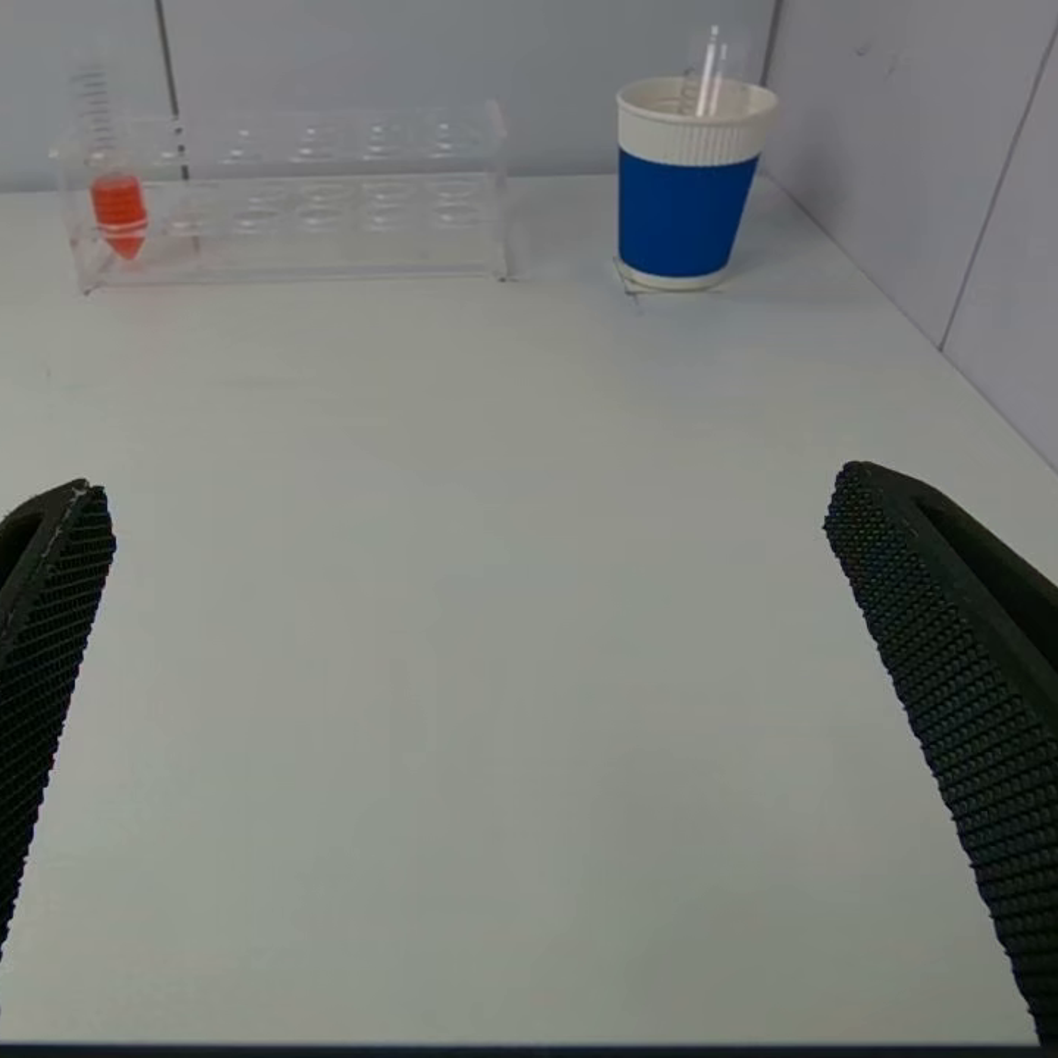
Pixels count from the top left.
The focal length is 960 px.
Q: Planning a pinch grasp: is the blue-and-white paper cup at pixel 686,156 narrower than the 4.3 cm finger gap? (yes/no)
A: no
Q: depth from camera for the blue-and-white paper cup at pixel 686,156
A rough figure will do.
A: 46 cm
